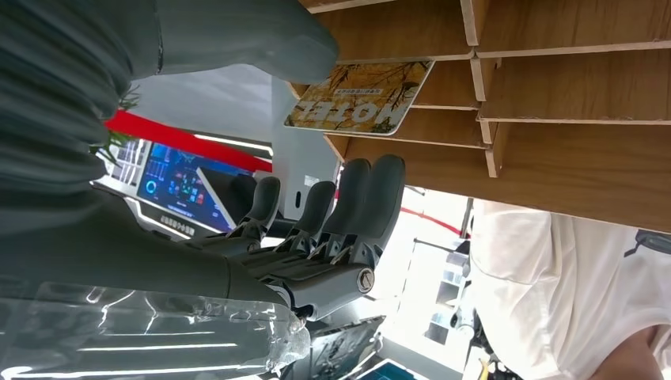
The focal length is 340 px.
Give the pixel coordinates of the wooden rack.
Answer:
(570,79)

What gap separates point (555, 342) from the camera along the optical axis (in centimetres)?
41.1

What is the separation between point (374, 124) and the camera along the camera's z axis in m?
0.116

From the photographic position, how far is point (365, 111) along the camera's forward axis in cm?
12.2

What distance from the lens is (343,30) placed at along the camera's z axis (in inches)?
5.82

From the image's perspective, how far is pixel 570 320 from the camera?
1.356 feet

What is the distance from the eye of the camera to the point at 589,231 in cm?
43.1

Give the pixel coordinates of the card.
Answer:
[359,96]

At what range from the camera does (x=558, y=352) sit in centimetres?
41.3
